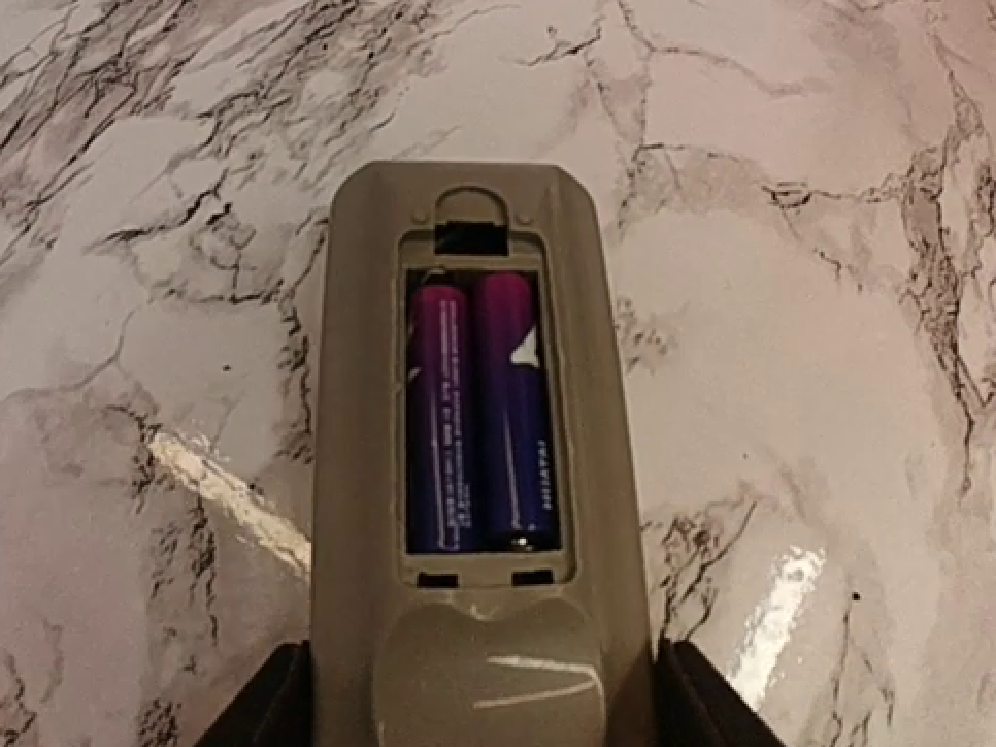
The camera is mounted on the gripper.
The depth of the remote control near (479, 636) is 8 cm.
